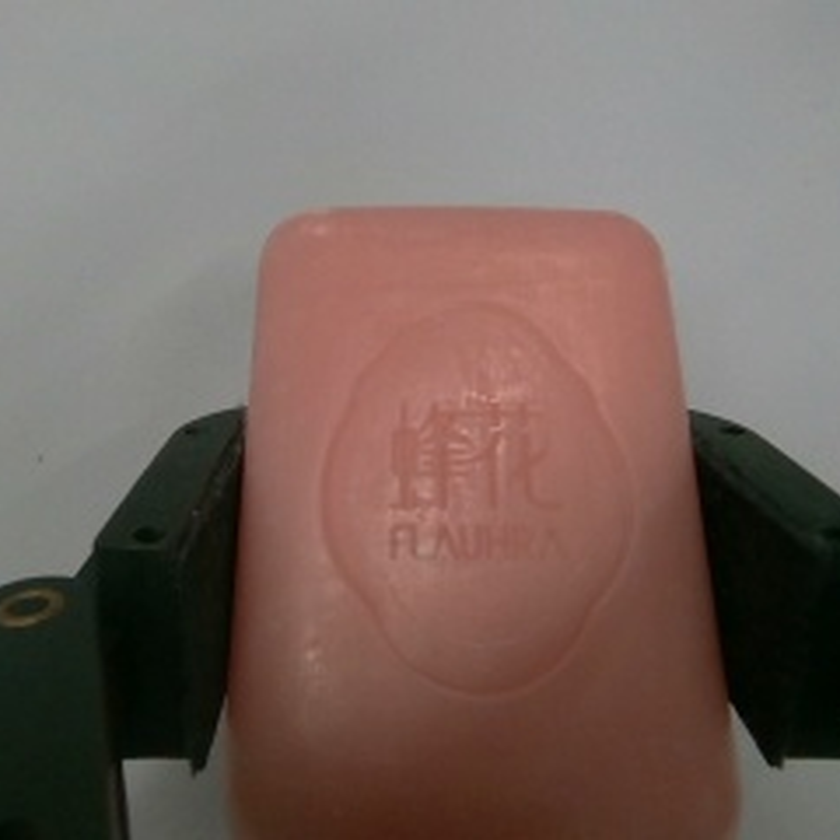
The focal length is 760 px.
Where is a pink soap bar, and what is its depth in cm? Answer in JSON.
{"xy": [481, 684], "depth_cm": 6.9}
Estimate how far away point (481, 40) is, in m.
0.151
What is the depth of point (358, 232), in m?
0.083
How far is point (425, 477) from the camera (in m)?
0.075
